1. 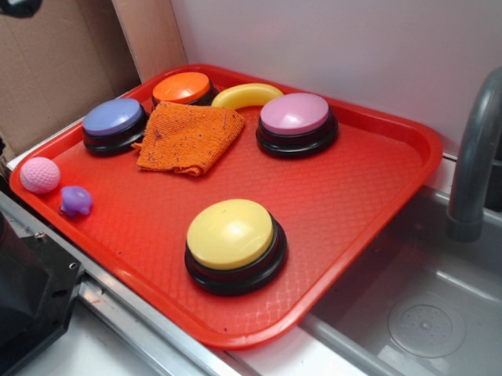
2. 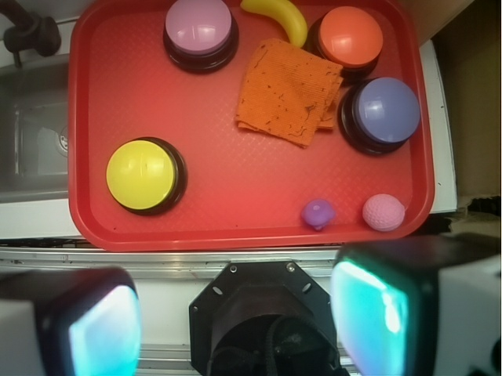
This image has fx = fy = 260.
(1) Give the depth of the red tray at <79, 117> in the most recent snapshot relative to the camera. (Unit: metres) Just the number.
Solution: 0.284
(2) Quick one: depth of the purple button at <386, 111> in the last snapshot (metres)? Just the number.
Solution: 0.264
